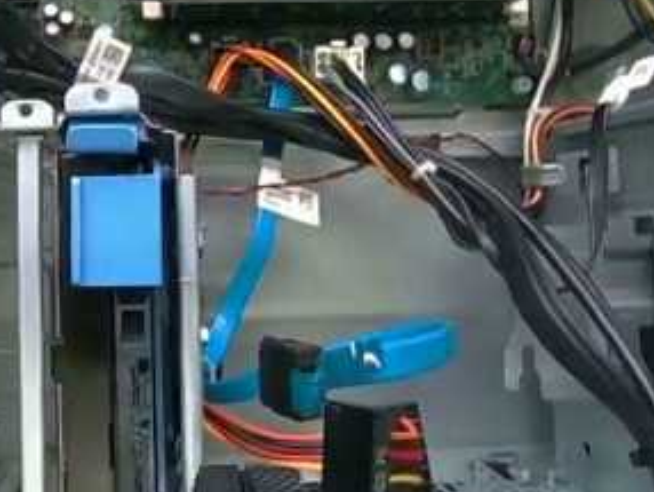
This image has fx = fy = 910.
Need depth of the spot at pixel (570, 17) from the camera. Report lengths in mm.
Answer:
~376 millimetres
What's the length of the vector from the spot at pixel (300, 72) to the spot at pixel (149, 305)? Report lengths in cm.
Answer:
~12.6 centimetres
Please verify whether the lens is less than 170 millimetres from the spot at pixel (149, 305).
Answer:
No
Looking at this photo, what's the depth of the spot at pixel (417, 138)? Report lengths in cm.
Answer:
~37.4 centimetres
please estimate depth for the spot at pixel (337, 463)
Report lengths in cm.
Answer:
~20.3 centimetres
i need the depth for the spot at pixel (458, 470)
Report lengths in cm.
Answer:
~38.8 centimetres
